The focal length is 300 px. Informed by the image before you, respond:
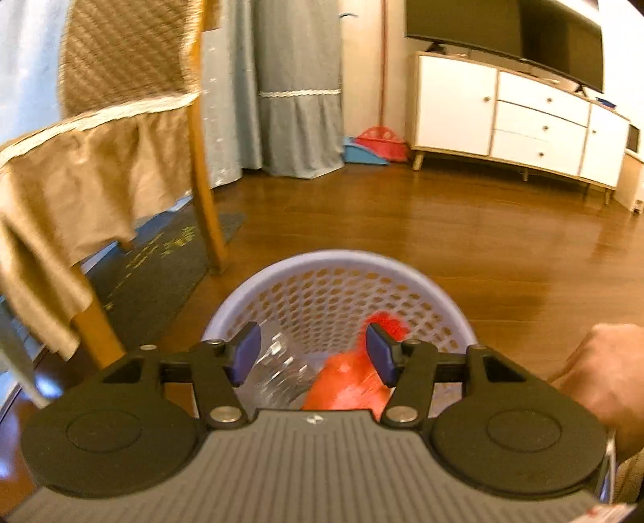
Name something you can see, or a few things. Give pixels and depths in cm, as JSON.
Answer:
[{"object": "basket", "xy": [334, 261], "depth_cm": 26.9}]

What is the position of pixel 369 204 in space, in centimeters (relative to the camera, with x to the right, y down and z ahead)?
(18.7, -17.9, 100.1)

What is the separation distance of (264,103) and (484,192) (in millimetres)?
1004

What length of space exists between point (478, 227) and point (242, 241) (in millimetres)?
730

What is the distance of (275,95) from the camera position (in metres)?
1.08

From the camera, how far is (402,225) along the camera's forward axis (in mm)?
868

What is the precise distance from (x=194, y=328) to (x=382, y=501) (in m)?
0.56

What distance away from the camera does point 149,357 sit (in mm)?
82

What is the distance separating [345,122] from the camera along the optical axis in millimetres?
1440

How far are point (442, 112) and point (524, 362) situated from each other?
1.11m

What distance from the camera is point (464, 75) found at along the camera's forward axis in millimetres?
1010

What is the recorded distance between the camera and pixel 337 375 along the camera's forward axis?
20.6 centimetres

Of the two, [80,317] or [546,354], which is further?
[546,354]

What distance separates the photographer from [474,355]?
0.09 meters

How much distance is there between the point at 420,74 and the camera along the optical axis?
1.06 meters

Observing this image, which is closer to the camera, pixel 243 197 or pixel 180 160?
pixel 180 160

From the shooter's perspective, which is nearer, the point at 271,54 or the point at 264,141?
the point at 271,54

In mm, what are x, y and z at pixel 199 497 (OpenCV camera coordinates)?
(-19, 40, 35)
